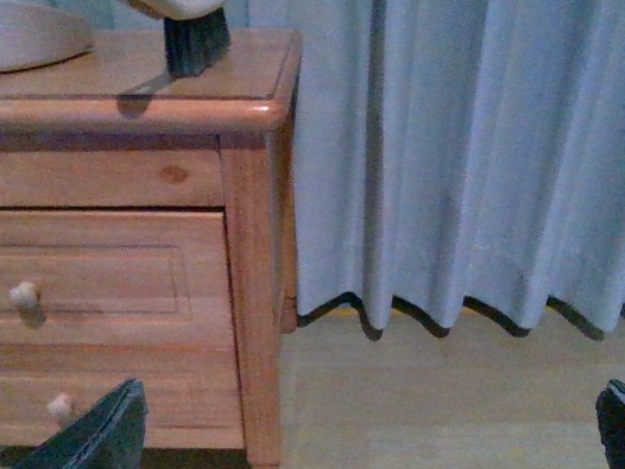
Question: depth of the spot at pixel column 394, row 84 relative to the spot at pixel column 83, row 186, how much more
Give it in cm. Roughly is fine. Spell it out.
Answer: twenty-eight centimetres

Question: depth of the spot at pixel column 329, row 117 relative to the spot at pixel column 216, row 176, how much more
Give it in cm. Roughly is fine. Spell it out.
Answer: thirty-five centimetres

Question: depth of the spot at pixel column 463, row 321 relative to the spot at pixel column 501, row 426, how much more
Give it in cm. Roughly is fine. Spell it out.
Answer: twenty-one centimetres

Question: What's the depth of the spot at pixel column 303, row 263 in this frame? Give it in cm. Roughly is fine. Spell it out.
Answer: ninety-four centimetres

